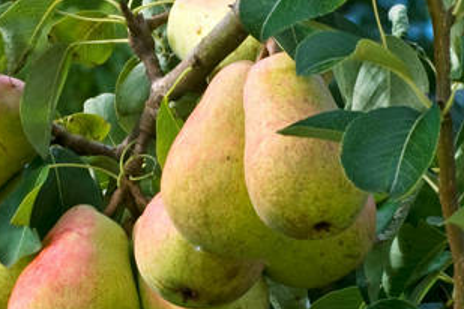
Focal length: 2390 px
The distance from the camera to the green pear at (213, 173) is 107.2 centimetres.
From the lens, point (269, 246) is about 109.4 centimetres away.
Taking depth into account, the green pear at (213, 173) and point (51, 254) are 10.5 centimetres apart.
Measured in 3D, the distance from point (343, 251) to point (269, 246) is 3.5 centimetres.
